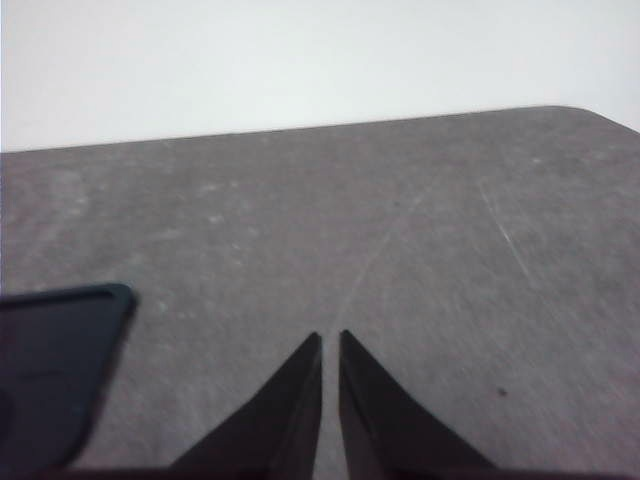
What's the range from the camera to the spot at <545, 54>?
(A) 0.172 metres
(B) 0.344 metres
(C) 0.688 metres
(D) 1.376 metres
(C) 0.688 metres
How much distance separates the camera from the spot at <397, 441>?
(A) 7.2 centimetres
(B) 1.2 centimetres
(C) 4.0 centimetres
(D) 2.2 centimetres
(A) 7.2 centimetres
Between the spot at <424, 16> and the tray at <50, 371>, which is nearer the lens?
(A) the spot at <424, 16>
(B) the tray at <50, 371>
(B) the tray at <50, 371>
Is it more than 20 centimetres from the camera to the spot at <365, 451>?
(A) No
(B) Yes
(A) No
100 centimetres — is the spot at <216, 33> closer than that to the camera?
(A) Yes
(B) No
(A) Yes
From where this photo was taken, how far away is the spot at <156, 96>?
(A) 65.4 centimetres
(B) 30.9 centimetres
(A) 65.4 centimetres
